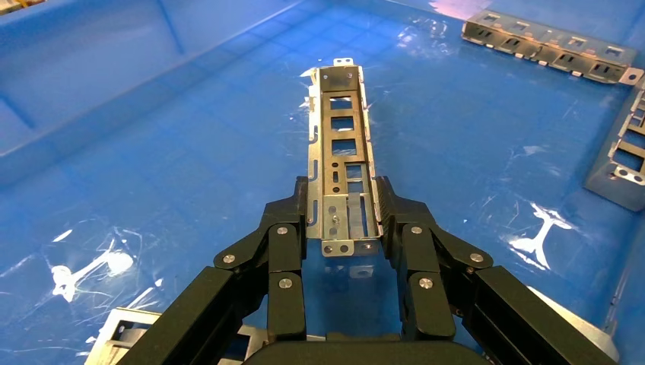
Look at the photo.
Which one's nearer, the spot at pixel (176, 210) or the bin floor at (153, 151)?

spot at pixel (176, 210)

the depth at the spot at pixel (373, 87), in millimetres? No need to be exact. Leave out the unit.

235

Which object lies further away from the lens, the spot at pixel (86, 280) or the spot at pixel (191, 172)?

spot at pixel (191, 172)

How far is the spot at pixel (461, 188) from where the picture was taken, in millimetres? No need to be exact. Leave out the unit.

178

